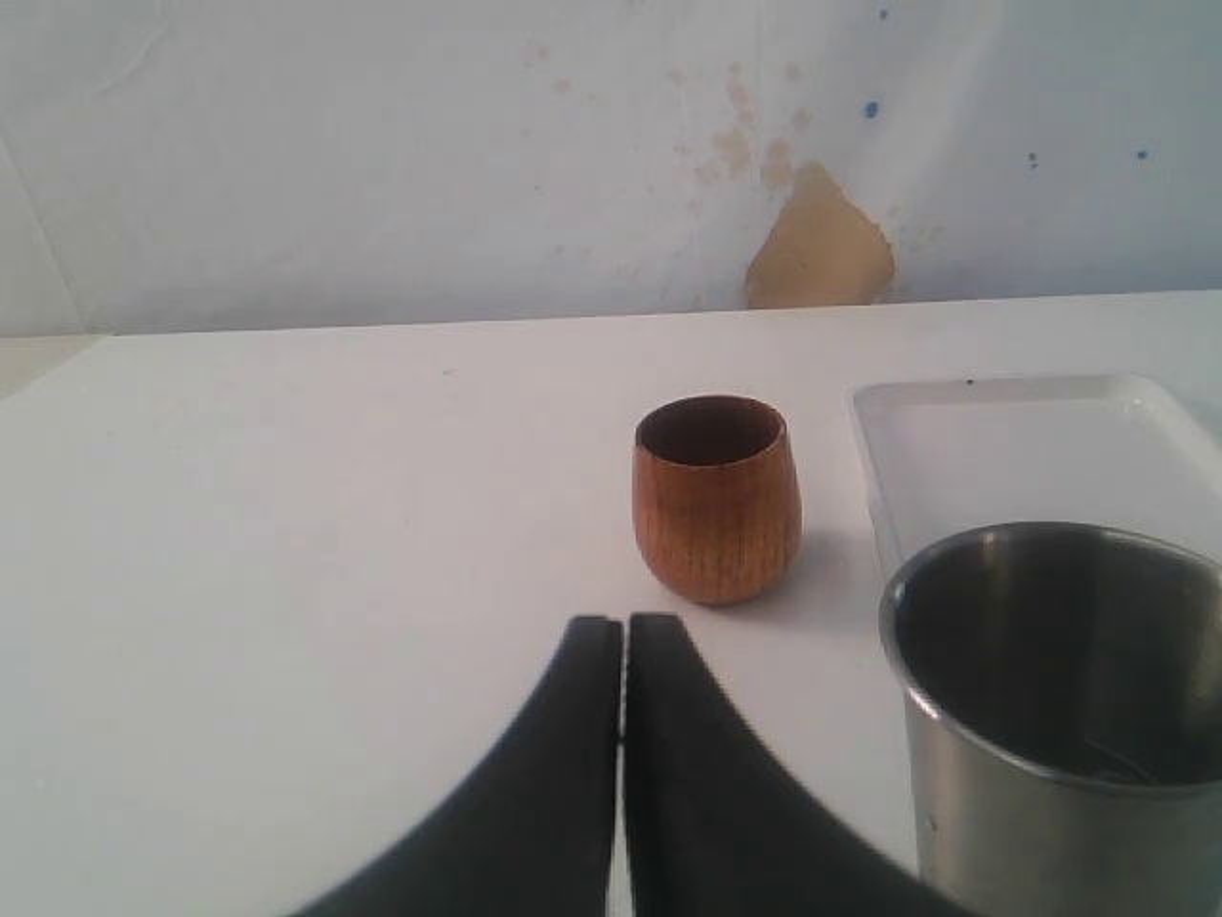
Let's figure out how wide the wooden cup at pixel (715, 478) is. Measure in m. roughly 0.070 m
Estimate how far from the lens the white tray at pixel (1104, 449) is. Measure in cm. roughly 49.3 cm
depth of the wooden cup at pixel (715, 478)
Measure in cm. roughly 37.9 cm
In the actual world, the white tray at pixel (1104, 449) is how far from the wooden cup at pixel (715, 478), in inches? roughly 9.6 in
